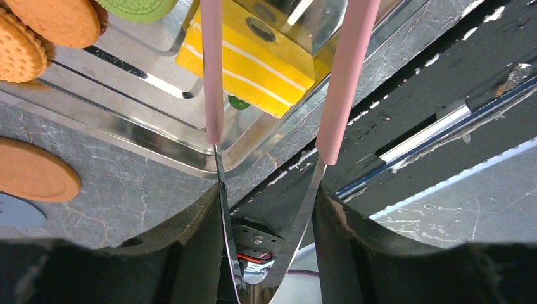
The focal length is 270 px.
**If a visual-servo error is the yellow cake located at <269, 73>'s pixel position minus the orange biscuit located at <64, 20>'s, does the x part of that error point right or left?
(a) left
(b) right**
(b) right

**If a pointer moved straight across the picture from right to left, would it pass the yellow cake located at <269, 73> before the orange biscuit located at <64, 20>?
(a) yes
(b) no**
(a) yes

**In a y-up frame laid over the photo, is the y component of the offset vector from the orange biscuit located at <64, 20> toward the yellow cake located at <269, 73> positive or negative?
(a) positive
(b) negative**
(b) negative

